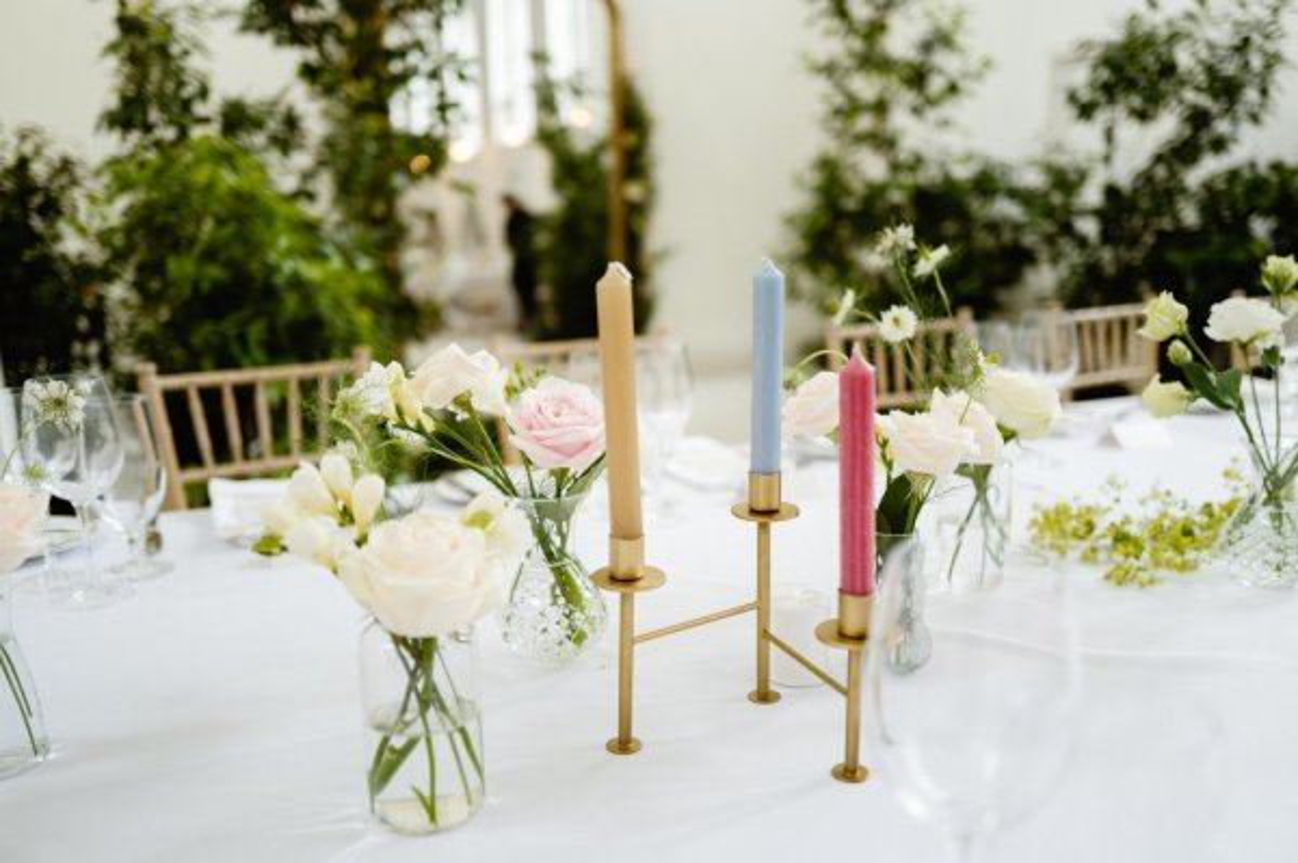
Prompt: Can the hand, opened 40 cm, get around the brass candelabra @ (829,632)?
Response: Yep.

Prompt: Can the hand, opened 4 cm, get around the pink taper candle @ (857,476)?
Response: Yep.

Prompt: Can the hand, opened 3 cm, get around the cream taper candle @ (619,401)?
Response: Yep.

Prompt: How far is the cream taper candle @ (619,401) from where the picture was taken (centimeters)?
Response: About 93.7 cm.

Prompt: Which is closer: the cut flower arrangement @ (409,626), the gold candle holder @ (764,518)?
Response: The cut flower arrangement.

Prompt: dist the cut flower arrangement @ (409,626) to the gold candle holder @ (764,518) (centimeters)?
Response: About 25.1 cm.

